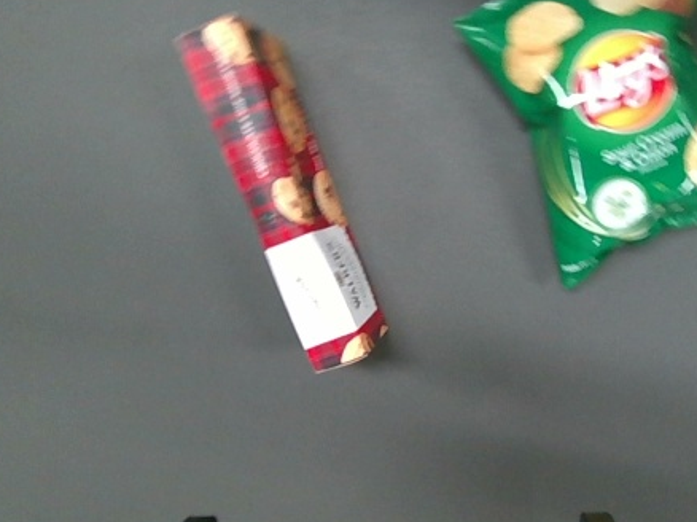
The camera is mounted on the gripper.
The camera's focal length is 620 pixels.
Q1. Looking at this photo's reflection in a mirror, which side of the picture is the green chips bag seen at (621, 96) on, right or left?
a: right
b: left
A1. b: left

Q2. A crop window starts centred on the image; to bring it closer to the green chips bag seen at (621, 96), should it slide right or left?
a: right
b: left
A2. a: right

